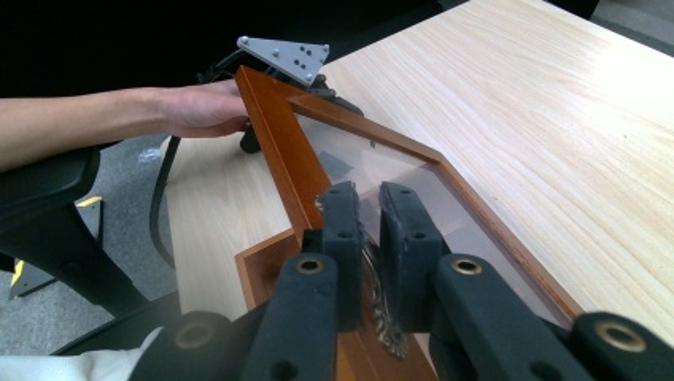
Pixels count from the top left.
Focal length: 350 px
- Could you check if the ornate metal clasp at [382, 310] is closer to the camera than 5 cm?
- No.
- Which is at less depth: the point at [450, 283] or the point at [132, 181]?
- Closer: the point at [450, 283]
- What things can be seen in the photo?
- Wooden box with clear panel, table, gripper, person's arm, chair
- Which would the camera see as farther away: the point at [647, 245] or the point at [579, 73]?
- The point at [579, 73] sits farther back.
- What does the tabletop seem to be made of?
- Light wood or wood laminate
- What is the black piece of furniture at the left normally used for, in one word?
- Sitting
